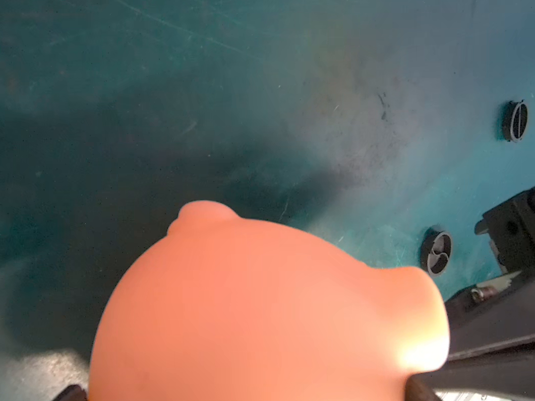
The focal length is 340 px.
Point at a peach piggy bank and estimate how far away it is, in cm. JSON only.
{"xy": [262, 343], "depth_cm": 8.0}
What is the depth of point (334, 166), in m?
0.20
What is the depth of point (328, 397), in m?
0.08
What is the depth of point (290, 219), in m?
0.19
